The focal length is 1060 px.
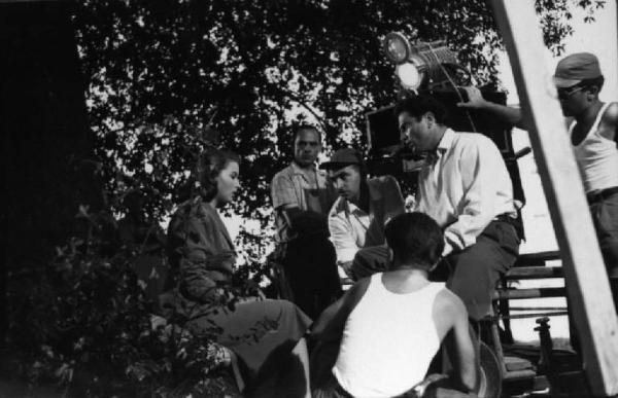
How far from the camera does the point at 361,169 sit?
598cm

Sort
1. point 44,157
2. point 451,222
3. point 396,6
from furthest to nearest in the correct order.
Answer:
point 396,6
point 44,157
point 451,222

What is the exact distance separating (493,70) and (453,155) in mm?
6591

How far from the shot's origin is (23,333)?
4.12 meters

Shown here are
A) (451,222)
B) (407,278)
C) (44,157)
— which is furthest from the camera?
(44,157)

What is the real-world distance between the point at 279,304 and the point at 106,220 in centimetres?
85

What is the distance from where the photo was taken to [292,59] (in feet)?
37.0

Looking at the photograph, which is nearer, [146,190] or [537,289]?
[146,190]

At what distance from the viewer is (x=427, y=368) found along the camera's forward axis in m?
3.70

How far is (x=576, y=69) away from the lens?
4.86m

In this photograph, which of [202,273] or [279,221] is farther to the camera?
[279,221]

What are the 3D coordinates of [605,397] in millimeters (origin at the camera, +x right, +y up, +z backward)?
(959, -644, -3432)

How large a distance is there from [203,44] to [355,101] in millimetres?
1729

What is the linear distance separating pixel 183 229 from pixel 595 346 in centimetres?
175

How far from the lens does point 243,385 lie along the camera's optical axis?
4.46 m

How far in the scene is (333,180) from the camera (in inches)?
239

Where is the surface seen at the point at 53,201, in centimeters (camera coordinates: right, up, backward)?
(-133, -1, -551)

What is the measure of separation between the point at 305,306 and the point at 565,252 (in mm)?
2933

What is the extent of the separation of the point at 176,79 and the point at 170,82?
0.07 m

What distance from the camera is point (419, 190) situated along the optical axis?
5.11 meters

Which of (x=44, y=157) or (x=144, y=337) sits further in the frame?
(x=44, y=157)

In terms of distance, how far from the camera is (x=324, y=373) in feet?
13.2

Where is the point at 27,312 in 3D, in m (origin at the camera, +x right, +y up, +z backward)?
(-1.09, -0.44, -4.11)
